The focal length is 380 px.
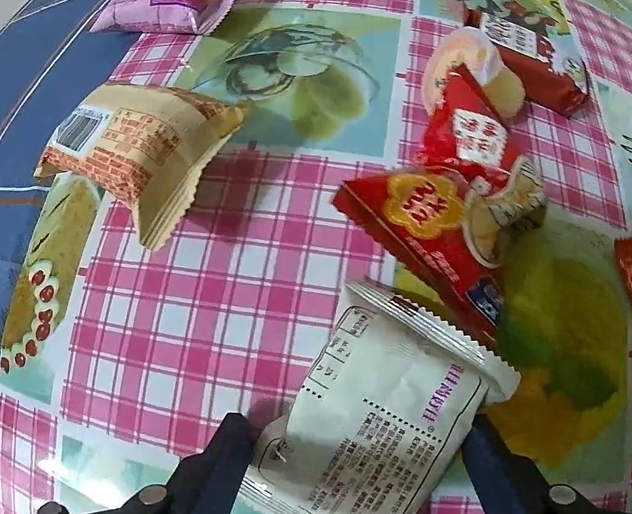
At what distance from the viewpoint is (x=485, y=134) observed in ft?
0.35

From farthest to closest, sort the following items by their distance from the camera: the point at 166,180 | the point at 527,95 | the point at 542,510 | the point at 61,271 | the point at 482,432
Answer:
the point at 527,95, the point at 61,271, the point at 166,180, the point at 482,432, the point at 542,510

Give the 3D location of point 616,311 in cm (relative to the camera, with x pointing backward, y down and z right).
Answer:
(-12.7, 1.8, 13.1)

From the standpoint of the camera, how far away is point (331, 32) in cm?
18.8

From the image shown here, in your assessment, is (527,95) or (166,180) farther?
(527,95)

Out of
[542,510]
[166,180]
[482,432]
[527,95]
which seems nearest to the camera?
[542,510]

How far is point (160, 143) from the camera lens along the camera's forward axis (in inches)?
4.51

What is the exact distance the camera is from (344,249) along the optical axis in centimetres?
13.9

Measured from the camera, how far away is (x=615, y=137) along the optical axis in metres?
0.16

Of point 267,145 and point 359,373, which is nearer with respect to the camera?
point 359,373

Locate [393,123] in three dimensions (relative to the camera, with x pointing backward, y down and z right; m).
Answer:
(-0.161, -0.061, 0.033)

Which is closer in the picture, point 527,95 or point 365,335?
point 365,335

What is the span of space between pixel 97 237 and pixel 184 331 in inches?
2.49

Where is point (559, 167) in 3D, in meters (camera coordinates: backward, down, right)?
(-0.154, -0.049, 0.116)

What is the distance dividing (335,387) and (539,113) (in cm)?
17.4

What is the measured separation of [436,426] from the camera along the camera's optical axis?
0.309 feet

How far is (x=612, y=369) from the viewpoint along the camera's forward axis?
0.386 feet

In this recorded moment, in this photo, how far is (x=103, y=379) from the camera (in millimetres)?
124

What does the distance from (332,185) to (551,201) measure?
98 millimetres

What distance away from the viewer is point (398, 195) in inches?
3.86

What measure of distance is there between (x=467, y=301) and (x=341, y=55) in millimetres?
145

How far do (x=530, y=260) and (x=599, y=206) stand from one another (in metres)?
0.06

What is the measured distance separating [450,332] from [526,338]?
0.04 metres
